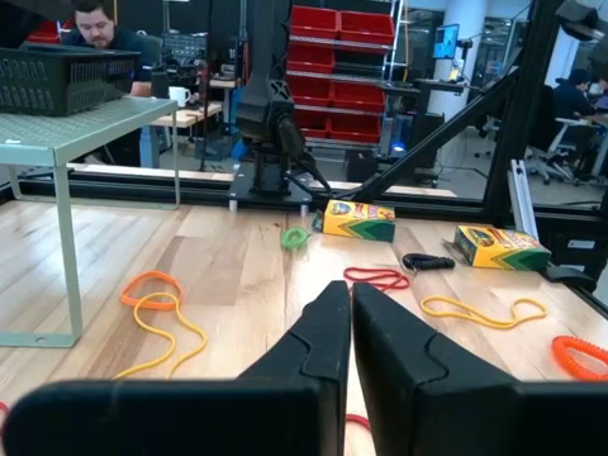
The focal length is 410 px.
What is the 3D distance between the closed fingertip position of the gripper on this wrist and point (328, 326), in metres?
0.03

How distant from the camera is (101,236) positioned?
500 millimetres

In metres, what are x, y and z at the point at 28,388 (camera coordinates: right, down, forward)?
(-0.184, 0.107, 0.275)

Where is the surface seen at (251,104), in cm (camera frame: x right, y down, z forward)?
(-7.2, -17.0, 56.9)

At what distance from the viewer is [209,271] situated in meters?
0.44

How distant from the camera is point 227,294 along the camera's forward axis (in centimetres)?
40.3

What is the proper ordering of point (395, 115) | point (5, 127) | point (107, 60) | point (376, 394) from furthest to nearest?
1. point (395, 115)
2. point (107, 60)
3. point (5, 127)
4. point (376, 394)

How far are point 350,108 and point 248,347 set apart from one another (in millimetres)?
3784

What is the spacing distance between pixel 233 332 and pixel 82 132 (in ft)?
0.65

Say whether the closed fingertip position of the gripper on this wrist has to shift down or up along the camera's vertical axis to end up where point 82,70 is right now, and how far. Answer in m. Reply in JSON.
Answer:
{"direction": "up", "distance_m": 0.165}

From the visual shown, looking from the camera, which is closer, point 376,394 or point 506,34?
point 376,394

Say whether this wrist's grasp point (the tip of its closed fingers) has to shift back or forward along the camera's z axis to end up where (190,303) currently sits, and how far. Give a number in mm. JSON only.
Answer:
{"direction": "forward", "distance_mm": 275}

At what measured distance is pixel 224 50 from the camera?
12.457 ft

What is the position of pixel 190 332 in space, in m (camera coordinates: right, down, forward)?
(-0.094, 0.087, 0.344)

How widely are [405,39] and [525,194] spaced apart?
3723mm

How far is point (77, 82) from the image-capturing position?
380mm

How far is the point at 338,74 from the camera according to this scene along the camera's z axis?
150.57 inches

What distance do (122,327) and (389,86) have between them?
3680 mm

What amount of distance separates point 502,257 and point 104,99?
49.6 centimetres

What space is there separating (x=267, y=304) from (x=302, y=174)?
1.218 ft

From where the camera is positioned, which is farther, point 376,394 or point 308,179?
point 308,179

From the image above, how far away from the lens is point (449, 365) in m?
0.06

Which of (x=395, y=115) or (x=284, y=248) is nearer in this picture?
(x=284, y=248)

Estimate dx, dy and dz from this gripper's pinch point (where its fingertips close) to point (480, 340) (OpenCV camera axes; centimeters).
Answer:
(14.6, 8.1, 25.5)

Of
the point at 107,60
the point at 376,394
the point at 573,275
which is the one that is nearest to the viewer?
the point at 376,394

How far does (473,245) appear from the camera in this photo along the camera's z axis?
1.673ft

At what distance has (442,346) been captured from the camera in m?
0.07
